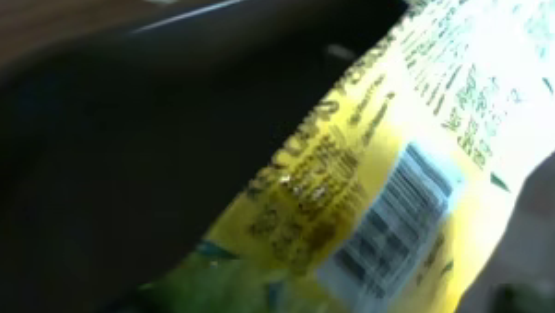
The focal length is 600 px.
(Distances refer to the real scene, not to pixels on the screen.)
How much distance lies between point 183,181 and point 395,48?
0.203ft

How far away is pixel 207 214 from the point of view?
129 millimetres

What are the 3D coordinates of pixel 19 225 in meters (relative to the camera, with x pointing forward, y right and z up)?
(0.127, -0.051, -0.014)

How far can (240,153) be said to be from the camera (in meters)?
0.133

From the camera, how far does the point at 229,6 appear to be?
127mm

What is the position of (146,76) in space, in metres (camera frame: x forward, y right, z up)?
(0.132, -0.028, 0.018)

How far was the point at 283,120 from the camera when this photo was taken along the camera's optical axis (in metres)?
0.135

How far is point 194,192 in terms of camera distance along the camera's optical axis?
5.14 inches

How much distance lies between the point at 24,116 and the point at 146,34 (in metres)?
0.029

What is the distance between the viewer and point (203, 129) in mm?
134

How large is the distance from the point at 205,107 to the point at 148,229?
29 mm

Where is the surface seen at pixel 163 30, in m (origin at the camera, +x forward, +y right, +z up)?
(0.125, -0.023, 0.026)

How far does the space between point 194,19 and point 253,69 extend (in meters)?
0.018

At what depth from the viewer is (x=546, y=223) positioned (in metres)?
0.132

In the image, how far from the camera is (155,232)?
12.8 centimetres

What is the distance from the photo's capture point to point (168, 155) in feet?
0.434
